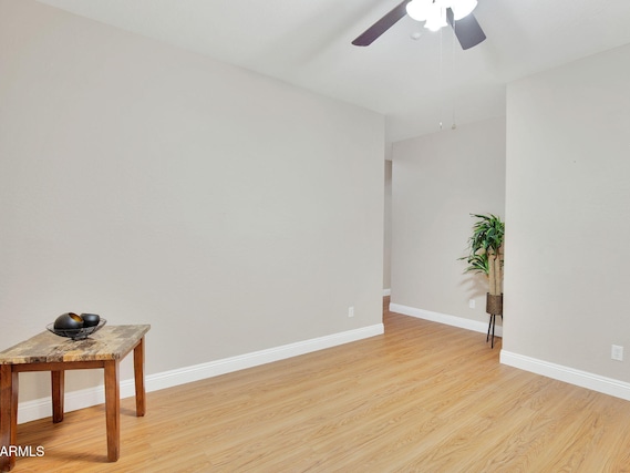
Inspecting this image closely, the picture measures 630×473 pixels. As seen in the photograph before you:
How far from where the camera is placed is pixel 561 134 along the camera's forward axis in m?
2.98

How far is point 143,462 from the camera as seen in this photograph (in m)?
1.85

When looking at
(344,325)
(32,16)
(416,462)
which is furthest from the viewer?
(344,325)

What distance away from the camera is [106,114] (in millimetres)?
2489

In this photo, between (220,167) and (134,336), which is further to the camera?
(220,167)

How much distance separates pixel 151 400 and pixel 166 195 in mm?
1583

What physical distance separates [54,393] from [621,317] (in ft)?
13.7

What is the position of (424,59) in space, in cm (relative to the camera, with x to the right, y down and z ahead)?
(95, -153, 288)

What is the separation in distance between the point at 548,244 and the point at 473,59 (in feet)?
5.88

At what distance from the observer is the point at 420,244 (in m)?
5.13

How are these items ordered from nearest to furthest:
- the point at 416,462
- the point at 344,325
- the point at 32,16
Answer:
the point at 416,462
the point at 32,16
the point at 344,325

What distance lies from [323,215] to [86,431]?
2.67 m

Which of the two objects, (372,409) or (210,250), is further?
(210,250)

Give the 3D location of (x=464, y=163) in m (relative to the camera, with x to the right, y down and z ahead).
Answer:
(2.08, -1.02, 4.64)

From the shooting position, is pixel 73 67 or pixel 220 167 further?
pixel 220 167

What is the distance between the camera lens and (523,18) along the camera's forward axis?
90.3 inches

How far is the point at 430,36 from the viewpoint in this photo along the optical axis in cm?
253

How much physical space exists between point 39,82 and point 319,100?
7.86 ft

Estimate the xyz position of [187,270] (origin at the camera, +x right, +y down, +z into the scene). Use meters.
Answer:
(-1.08, 0.29, 2.85)

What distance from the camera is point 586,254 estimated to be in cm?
284

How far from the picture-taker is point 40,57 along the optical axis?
2.26 m

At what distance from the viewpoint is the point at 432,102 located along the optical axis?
3822 millimetres

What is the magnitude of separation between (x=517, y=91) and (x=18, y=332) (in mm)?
4559
